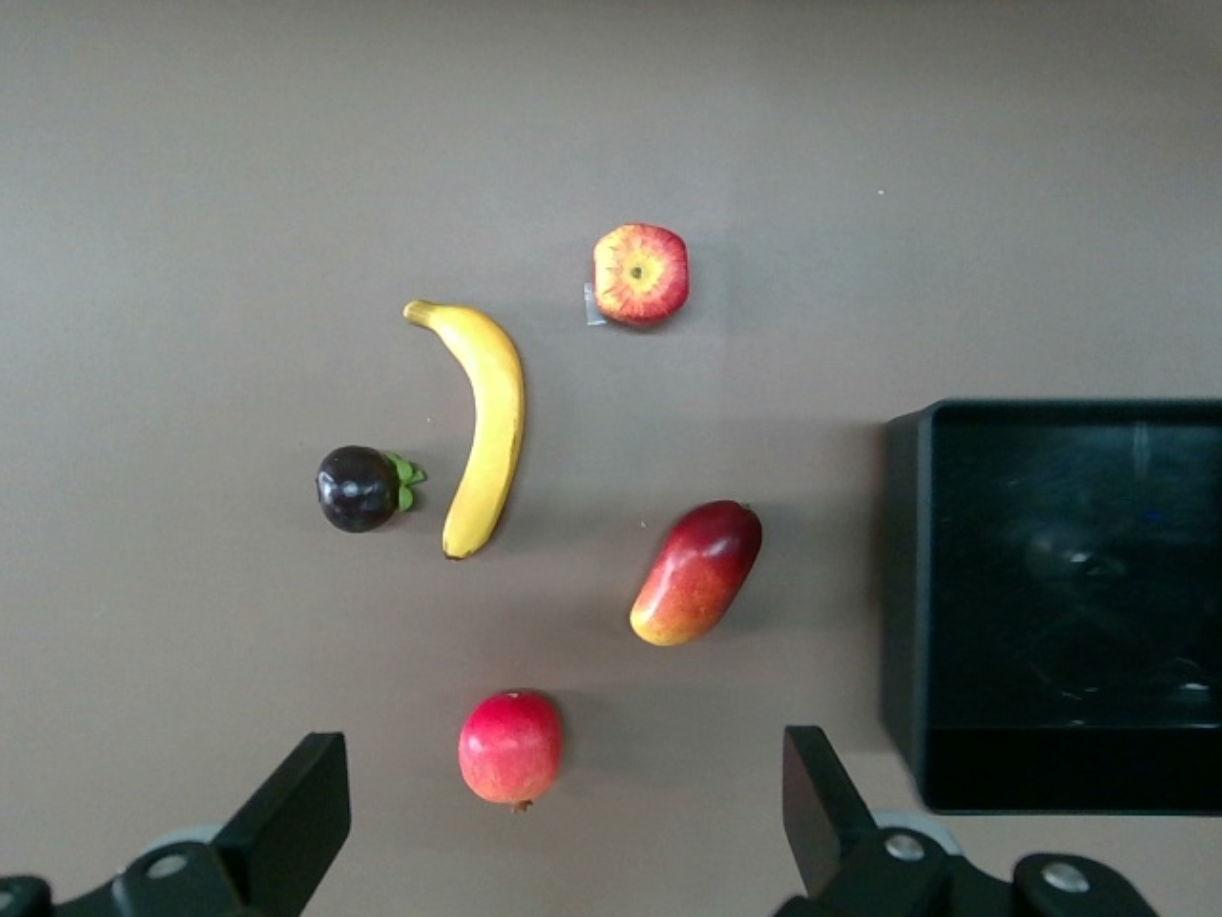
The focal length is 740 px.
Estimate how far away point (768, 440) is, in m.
0.555
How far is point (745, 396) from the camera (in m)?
0.551
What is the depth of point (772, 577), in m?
0.568
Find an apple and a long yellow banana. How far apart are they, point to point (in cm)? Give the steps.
Apple: pixel (638, 256), depth ≈ 48.1 cm
Long yellow banana: pixel (482, 344), depth ≈ 52.1 cm
Difference in the image plane ≈ 12.0 cm
Depth difference = 52.1 - 48.1 = 4.0 cm
Distance = √(difference in the image plane² + depth difference²) = √(12.0² + 4.0²) = 12.6 cm
